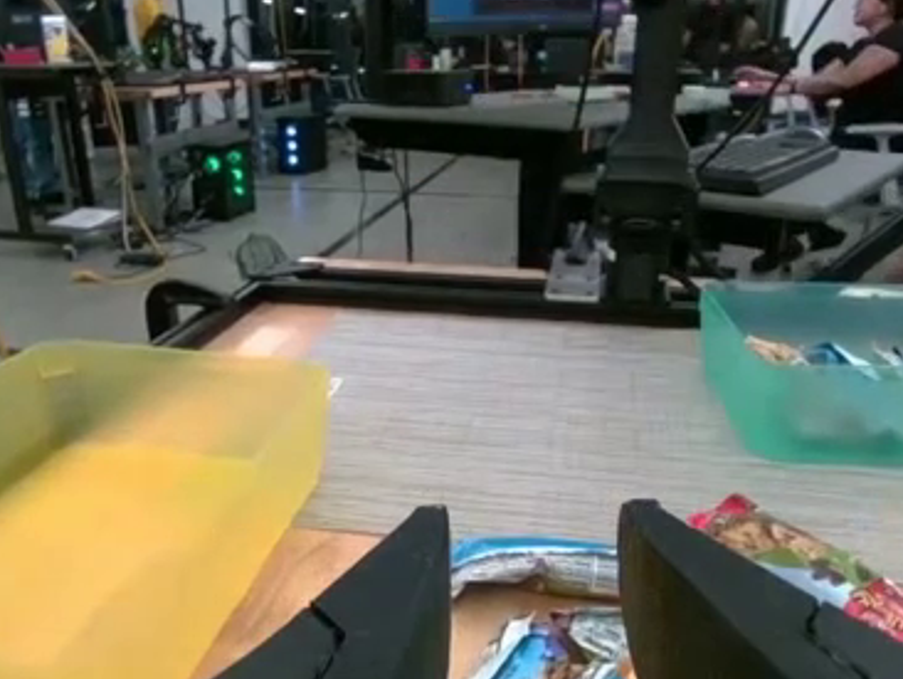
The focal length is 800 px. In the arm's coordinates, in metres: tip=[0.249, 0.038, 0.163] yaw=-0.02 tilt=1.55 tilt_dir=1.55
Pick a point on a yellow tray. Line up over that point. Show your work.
Yellow tray: at (8, 556)
Where the gripper would land: below the picture
Offset right in the picture ≈ -0.234 m
Offset up in the picture ≈ 0.242 m
Picture right, in the arm's axes = (cos(yaw), sin(yaw)) = (cos(-0.02), sin(-0.02)) = (1.000, -0.020)
Picture up, in the arm's axes = (-sin(yaw), cos(yaw)) = (0.020, 1.000)
Move = offset right * picture right + offset up * picture up = -0.234 * (1.000, -0.020) + 0.242 * (0.020, 1.000) = (-0.229, 0.247) m
Goal = tip + move = (0.249, 0.038) + (-0.229, 0.247) = (0.020, 0.285) m
Length of the move = sqrt((-0.229)^2 + 0.247^2) = 0.337 m
Lined up already (within 0.02 m)? 0.337 >= 0.02, so no
